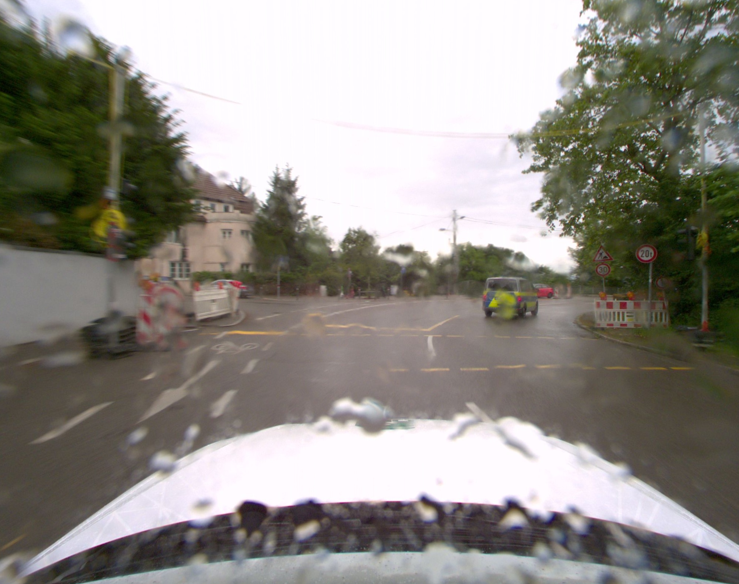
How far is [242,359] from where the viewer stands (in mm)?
7191

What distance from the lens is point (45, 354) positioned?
7.17m

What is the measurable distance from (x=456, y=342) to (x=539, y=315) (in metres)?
12.1

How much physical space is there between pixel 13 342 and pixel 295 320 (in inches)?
298

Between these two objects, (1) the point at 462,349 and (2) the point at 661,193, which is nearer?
(1) the point at 462,349

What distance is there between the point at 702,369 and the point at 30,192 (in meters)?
14.0

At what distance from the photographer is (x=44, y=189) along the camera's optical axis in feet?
28.7

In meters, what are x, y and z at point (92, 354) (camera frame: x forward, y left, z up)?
(7.14, 5.35, -1.18)

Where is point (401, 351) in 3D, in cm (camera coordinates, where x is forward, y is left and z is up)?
(816, -73, -133)

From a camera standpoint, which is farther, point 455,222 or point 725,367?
point 455,222

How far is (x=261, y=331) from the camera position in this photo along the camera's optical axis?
10780mm

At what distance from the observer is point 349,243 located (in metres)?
52.4

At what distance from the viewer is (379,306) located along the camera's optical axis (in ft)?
70.1

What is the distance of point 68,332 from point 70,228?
2.61 metres

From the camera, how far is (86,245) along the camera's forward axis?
9.69m

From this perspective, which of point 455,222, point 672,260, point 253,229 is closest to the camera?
point 672,260

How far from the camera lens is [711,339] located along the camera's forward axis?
8.44 meters

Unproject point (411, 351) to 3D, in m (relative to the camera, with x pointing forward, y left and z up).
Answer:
(8.17, -0.96, -1.33)

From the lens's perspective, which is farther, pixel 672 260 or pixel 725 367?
pixel 672 260

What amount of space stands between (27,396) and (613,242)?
51.0 feet

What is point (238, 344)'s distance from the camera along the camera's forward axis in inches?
345

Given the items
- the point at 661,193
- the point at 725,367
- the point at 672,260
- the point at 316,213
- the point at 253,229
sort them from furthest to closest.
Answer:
1. the point at 316,213
2. the point at 253,229
3. the point at 661,193
4. the point at 672,260
5. the point at 725,367

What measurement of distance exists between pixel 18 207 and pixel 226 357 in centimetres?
588
